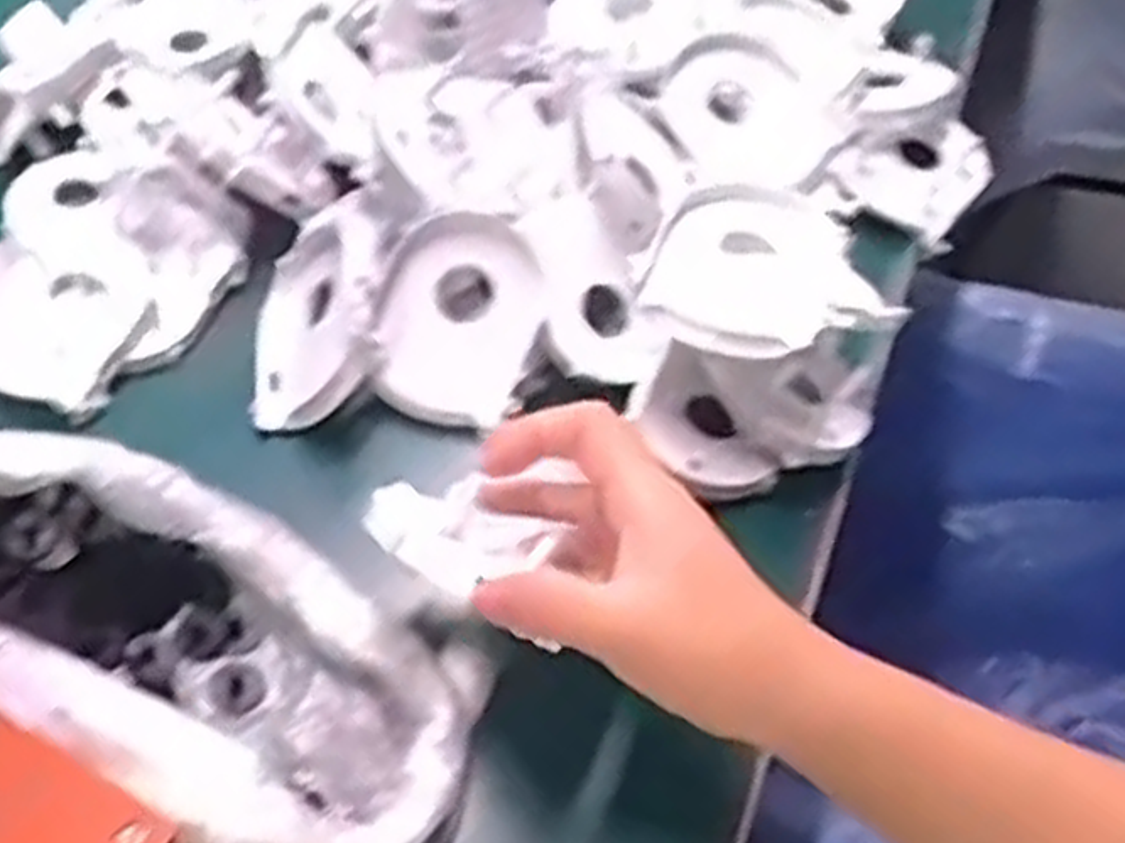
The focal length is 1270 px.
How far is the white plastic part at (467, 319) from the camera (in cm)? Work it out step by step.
Opposite edges: (458, 211), (458, 430)
Real size ~ 9.0 cm
Apparent size = 430 - 211 = 219 px
Depth = focal length * real size / apparent size = 1270 * 9.0 / 219 = 52.2 cm
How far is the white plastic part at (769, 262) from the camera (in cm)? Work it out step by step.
Opposite edges: (651, 260), (902, 314)
Real size ~ 9.7 cm
Apparent size = sqrt((902 - 651)**2 + (314 - 260)**2) = 257 px
Depth = focal length * real size / apparent size = 1270 * 9.7 / 257 = 47.9 cm
